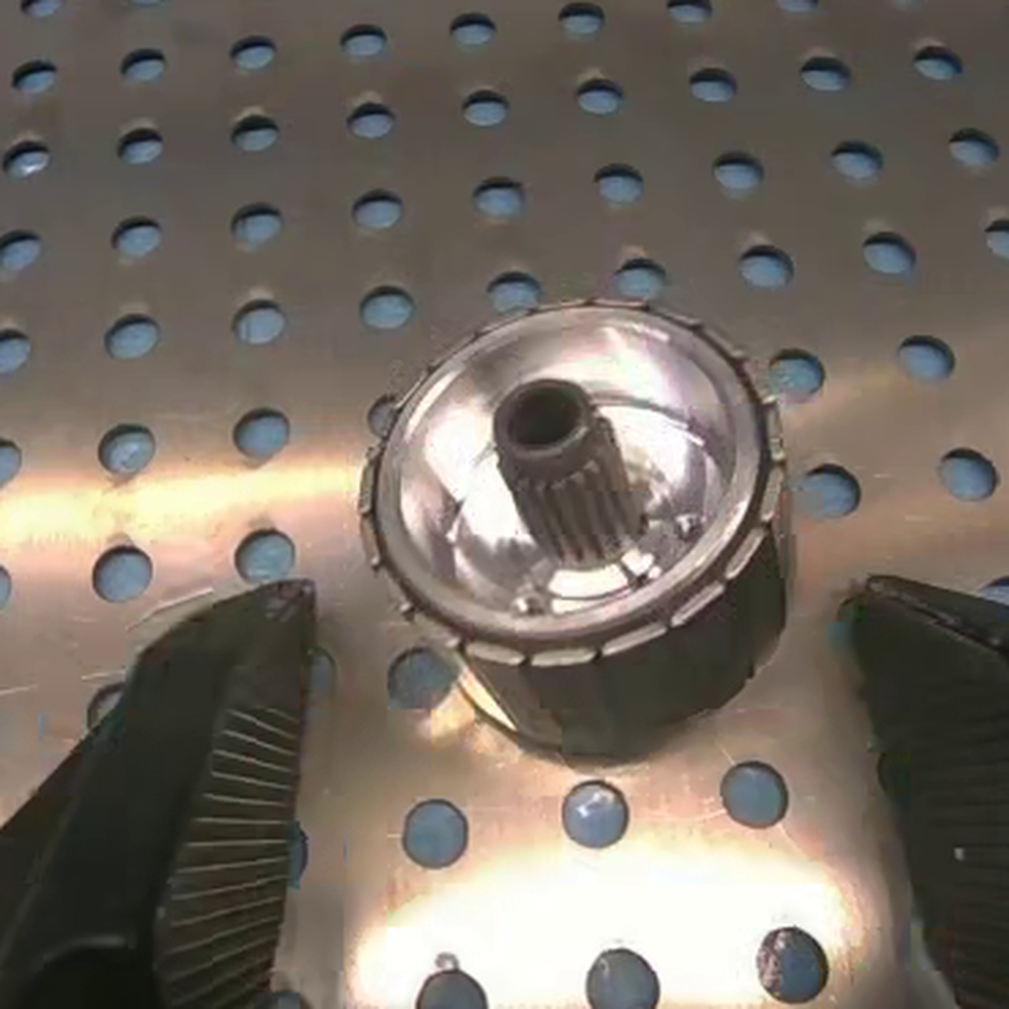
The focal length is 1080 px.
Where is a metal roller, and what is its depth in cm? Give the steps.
Location: (579, 522)
Edges: (470, 338), (725, 699)
Size in pixels = √((725 − 470)² + (699 − 338)²) = 442 px
True size ≈ 4.0 cm
Depth = focal length × true size / size in pixels = 1080 × 4.0 / 442 = 9.8 cm
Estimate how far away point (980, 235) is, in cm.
13.4
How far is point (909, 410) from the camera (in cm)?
12.3
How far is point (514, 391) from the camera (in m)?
0.090
